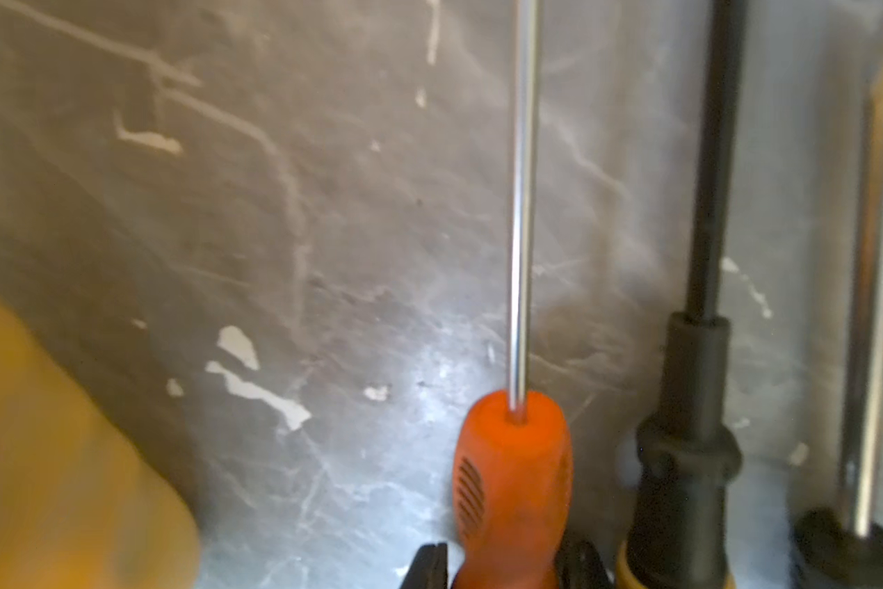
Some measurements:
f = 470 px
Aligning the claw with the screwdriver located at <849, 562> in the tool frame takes 5.8 centimetres right and 1.9 centimetres up.
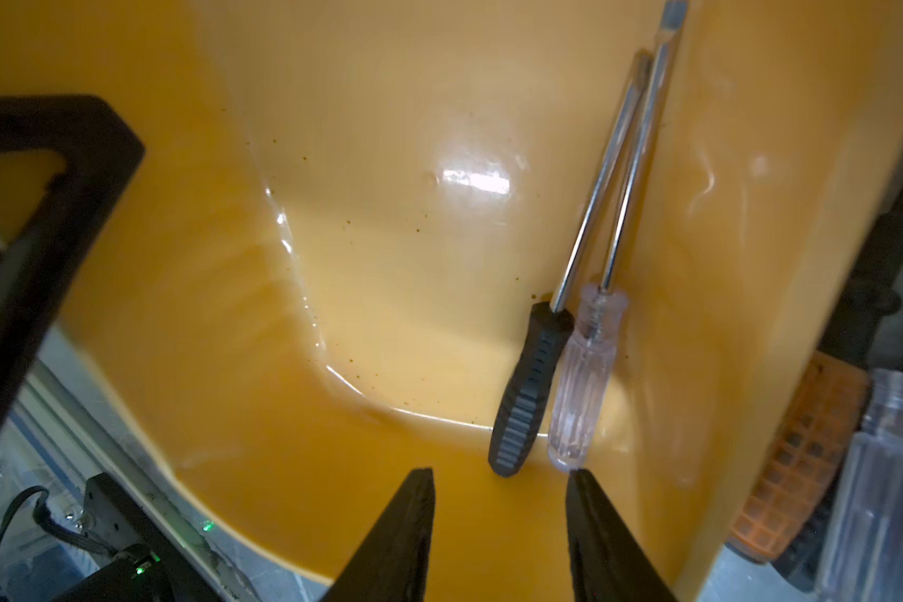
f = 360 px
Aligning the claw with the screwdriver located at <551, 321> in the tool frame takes 2.0 centimetres right and 2.4 centimetres up.
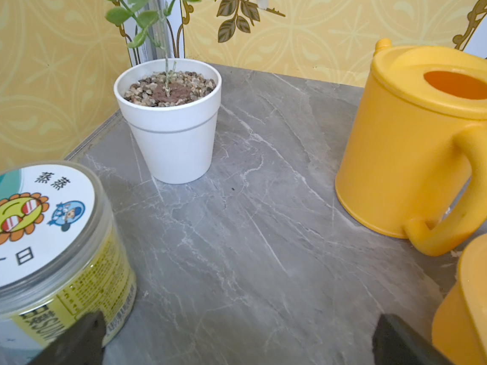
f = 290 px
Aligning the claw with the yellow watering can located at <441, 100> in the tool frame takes 11.9 centimetres right and 4.7 centimetres up.
